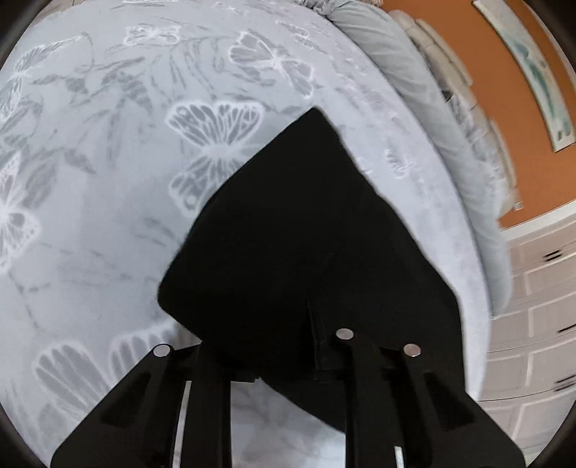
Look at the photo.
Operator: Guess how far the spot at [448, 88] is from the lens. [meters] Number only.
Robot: 0.726
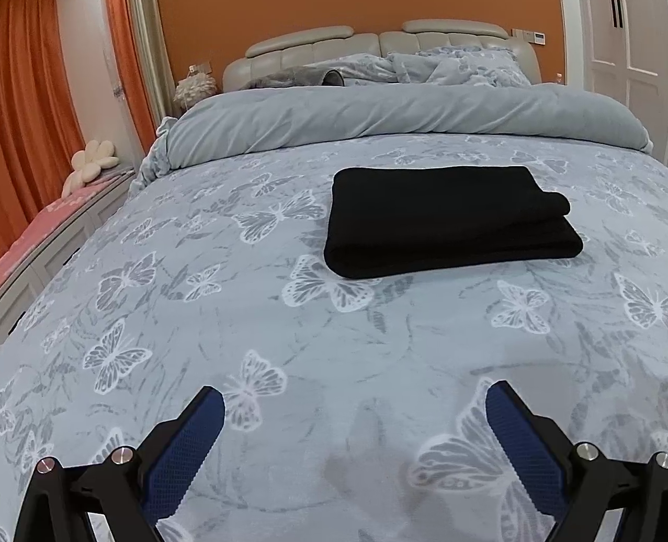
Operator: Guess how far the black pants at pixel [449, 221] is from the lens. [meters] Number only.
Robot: 0.319
